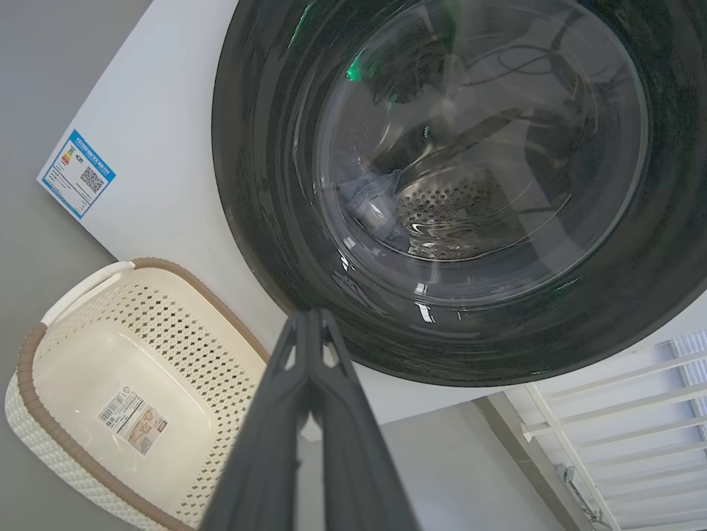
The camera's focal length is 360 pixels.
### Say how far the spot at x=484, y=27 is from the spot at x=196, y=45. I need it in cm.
24.9 cm

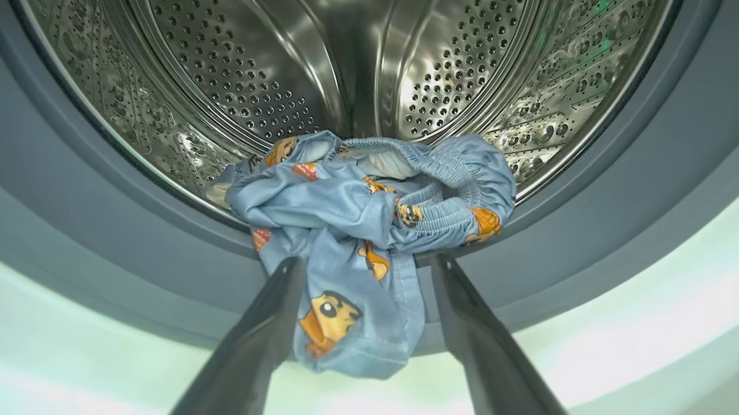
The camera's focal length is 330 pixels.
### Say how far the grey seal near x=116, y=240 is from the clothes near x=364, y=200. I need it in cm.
11.0 cm

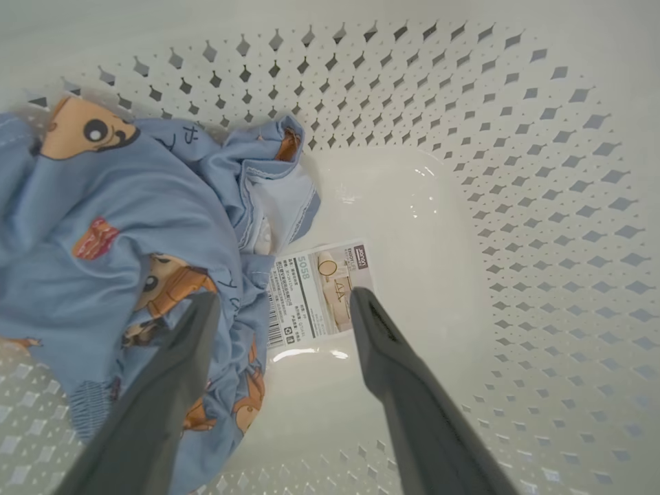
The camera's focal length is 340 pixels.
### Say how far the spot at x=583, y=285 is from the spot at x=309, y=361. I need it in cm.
14.8 cm

